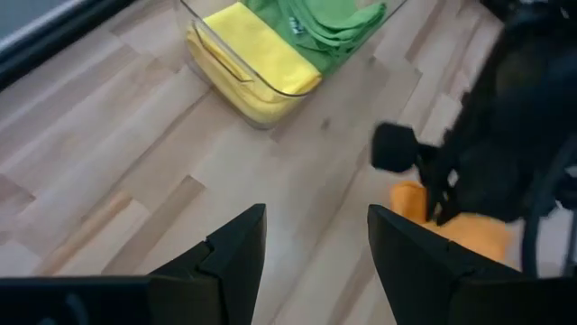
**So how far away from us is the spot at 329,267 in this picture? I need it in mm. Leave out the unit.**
340

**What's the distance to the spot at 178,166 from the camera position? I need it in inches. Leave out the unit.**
12.4

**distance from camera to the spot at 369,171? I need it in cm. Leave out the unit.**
39.4

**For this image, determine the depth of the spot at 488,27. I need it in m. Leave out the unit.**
0.582

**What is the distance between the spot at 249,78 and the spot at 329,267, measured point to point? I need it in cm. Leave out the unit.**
22.8

